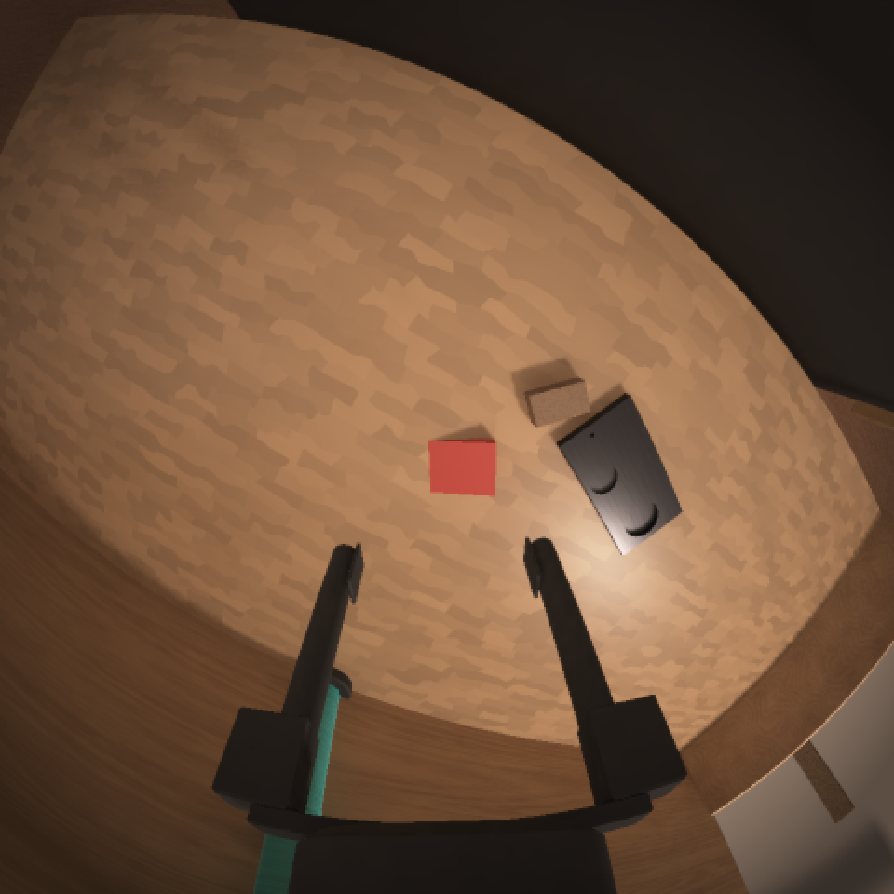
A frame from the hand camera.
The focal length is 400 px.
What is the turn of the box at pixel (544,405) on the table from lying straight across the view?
about 16°
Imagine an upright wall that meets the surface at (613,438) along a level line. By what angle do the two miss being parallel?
about 90°
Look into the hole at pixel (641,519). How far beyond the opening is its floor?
about 0.8 cm
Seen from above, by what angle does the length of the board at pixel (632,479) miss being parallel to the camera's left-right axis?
about 54°
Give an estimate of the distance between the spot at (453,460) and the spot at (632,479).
about 20.8 cm
